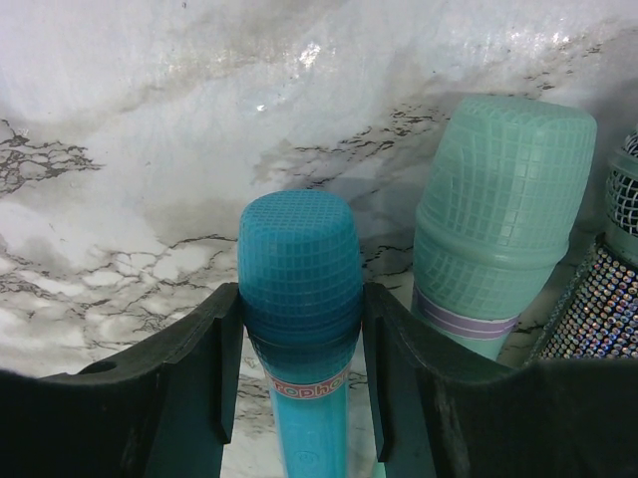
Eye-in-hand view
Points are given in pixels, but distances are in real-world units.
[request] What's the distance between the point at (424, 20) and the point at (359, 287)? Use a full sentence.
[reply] The distance separating the point at (424, 20) and the point at (359, 287) is roughly 8.9 centimetres.
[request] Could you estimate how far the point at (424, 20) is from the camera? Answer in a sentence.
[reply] The camera's distance to the point at (424, 20) comes out to 12.4 centimetres.
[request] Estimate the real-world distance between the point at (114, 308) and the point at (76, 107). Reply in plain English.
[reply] Straight-line distance, the point at (114, 308) to the point at (76, 107): 10.2 centimetres.
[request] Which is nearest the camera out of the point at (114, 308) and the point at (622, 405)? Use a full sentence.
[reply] The point at (114, 308) and the point at (622, 405) differ in depth, and the closer of them is the point at (622, 405).
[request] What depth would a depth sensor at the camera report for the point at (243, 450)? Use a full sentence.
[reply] The camera sees the point at (243, 450) at a depth of 23.5 centimetres.
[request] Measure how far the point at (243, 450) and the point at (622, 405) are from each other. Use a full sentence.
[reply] Between the point at (243, 450) and the point at (622, 405), the distance is 24.5 centimetres.
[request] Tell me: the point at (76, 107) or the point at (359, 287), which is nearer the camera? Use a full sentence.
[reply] Weighing the point at (76, 107) against the point at (359, 287) for camera distance, the nearer is the point at (359, 287).
